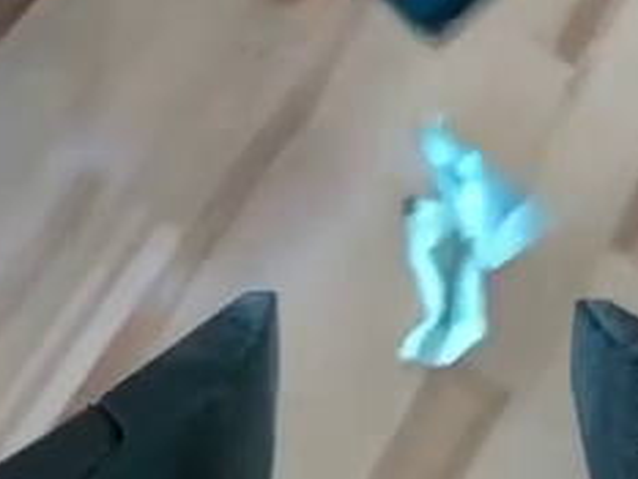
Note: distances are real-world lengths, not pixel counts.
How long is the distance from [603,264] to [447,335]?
7.4cm

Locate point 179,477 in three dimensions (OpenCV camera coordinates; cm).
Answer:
(-1.0, 1.7, 6.6)

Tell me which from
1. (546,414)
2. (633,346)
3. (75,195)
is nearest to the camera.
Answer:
(633,346)

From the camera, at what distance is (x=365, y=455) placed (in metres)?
0.298

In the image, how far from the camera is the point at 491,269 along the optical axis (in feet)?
1.048

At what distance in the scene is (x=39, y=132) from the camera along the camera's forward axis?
0.970ft

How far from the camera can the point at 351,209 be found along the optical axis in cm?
31.5

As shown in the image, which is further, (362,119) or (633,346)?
(362,119)

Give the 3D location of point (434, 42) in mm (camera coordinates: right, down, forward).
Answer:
(45, -76, 339)

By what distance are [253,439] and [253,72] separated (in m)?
0.243

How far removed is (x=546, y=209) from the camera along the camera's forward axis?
334 millimetres

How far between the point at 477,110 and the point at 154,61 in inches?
4.79

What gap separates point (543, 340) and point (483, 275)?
3.4cm

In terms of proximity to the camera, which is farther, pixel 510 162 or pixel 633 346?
pixel 510 162

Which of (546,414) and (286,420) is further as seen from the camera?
(546,414)

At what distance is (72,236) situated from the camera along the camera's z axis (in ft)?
0.954

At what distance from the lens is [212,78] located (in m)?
0.314

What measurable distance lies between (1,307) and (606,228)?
219 mm

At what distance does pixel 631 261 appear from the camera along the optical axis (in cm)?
33.8

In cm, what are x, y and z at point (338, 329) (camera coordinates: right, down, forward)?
(0.7, 3.0, 30.5)

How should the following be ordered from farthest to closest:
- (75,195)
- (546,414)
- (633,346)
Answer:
(546,414) > (75,195) > (633,346)

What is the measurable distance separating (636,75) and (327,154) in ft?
0.458

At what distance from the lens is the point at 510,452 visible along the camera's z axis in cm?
31.0
